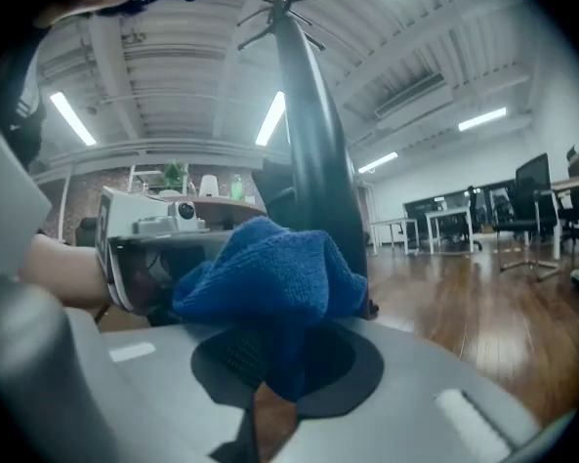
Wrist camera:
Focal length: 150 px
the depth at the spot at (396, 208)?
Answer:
About 4.26 metres from the camera.
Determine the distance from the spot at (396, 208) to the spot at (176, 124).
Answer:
Around 6.31 metres.
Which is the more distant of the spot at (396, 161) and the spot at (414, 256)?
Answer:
The more distant is the spot at (396, 161).
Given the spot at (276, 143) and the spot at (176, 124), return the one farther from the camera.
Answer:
That would be the spot at (276, 143).
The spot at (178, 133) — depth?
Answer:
It's about 2.34 metres away.
